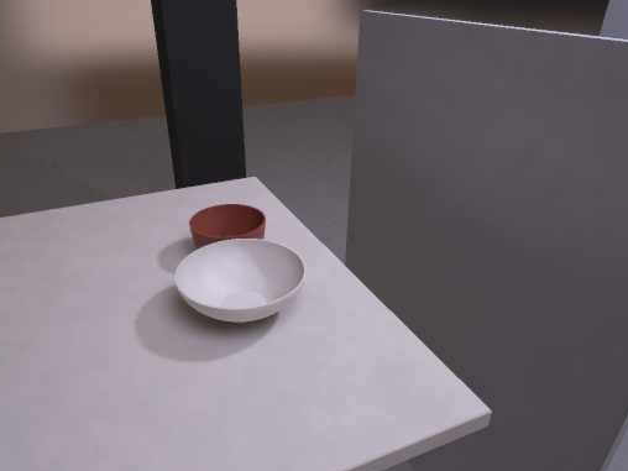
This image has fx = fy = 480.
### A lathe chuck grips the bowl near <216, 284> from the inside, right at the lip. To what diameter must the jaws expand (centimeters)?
19.7

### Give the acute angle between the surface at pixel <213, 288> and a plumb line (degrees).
55

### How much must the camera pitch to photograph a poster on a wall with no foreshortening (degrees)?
28

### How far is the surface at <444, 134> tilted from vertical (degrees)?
0

